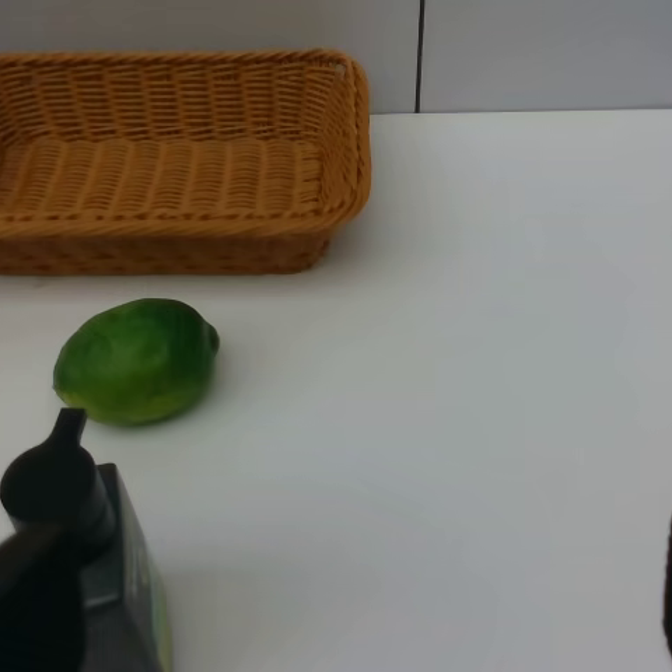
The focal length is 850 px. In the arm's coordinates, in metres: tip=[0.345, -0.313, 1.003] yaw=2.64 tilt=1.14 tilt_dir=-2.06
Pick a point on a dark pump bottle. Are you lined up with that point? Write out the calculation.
Dark pump bottle: pixel (107, 560)
Going straight down, the gripper lands: below the image
Error right in the image: about -0.085 m
Error up in the image: about 0.088 m
Image right, in the arm's axes = (cos(yaw), sin(yaw)) = (cos(2.64), sin(2.64)) = (-0.877, 0.481)
Image up, in the arm's axes = (-sin(yaw), cos(yaw)) = (-0.481, -0.877)
Move = error right * image right + error up * image up = -0.085 * (-0.877, 0.481) + 0.088 * (-0.481, -0.877) = (0.032, -0.118) m
Target = tip + move = (0.345, -0.313) + (0.032, -0.118) = (0.377, -0.431) m
Distance to move = sqrt(0.032^2 + (-0.118)^2) = 0.122 m
Lined up (within 0.02 m)? 0.122 >= 0.02, so no
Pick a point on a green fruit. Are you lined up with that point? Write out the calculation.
Green fruit: pixel (137, 361)
Going straight down, the gripper lands: below the image
Error right in the image: about -0.108 m
Error up in the image: about 0.234 m
Image right, in the arm's axes = (cos(yaw), sin(yaw)) = (cos(2.64), sin(2.64)) = (-0.877, 0.481)
Image up, in the arm's axes = (-sin(yaw), cos(yaw)) = (-0.481, -0.877)
Move = error right * image right + error up * image up = -0.108 * (-0.877, 0.481) + 0.234 * (-0.481, -0.877) = (-0.018, -0.257) m
Target = tip + move = (0.345, -0.313) + (-0.018, -0.257) = (0.327, -0.570) m
Distance to move = sqrt((-0.018)^2 + (-0.257)^2) = 0.258 m
Lined up (within 0.02 m)? 0.258 >= 0.02, so no
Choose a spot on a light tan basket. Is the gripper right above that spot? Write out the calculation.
Light tan basket: pixel (137, 251)
Going straight down, the gripper lands: below the image
Error right in the image: about -0.126 m
Error up in the image: about 0.340 m
Image right, in the arm's axes = (cos(yaw), sin(yaw)) = (cos(2.64), sin(2.64)) = (-0.877, 0.481)
Image up, in the arm's axes = (-sin(yaw), cos(yaw)) = (-0.481, -0.877)
Move = error right * image right + error up * image up = -0.126 * (-0.877, 0.481) + 0.340 * (-0.481, -0.877) = (-0.053, -0.359) m
Target = tip + move = (0.345, -0.313) + (-0.053, -0.359) = (0.292, -0.672) m
Distance to move = sqrt((-0.053)^2 + (-0.359)^2) = 0.363 m
Lined up (within 0.02 m)? 0.363 >= 0.02, so no
